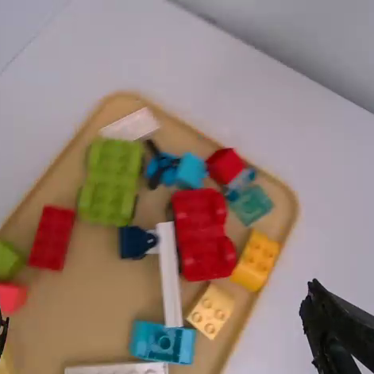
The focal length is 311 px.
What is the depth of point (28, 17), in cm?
38.8
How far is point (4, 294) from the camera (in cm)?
28.0
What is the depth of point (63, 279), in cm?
32.0
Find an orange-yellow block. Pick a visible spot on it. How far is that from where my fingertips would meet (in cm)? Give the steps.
Where the fingertips would meet: pixel (148, 305), depth: about 9.5 cm
Orange-yellow block: pixel (256, 260), depth: about 32.3 cm
Forward = object depth - fingertip depth = 32.3 - 9.5 = 22.8 cm
Right of the fingertips: about 11.3 cm
Down from the fingertips: about 3.6 cm
Distance = sqrt(forward^2 + right^2 + down^2) = sqrt(22.8^2 + 11.3^2 + 3.6^2) = 25.7 cm
